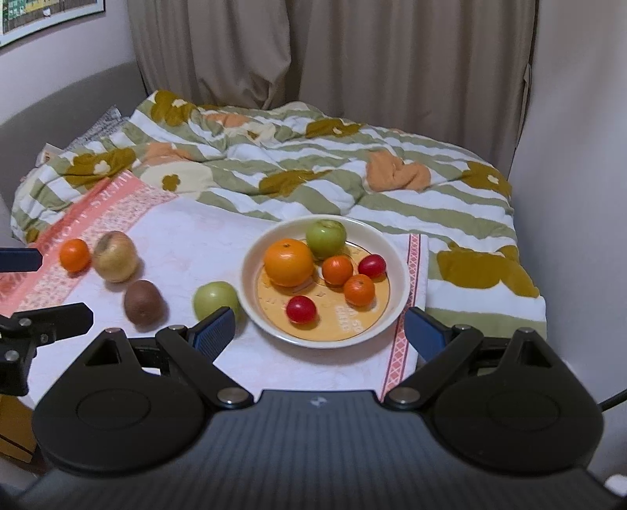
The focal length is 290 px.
more distant: pixel (75,260) or pixel (90,89): pixel (90,89)
pixel (103,109) z-depth: 119.1 cm
direct distance pixel (90,89)–pixel (352,52): 140.6 cm
distance camera to pixel (352,52): 117.3 cm
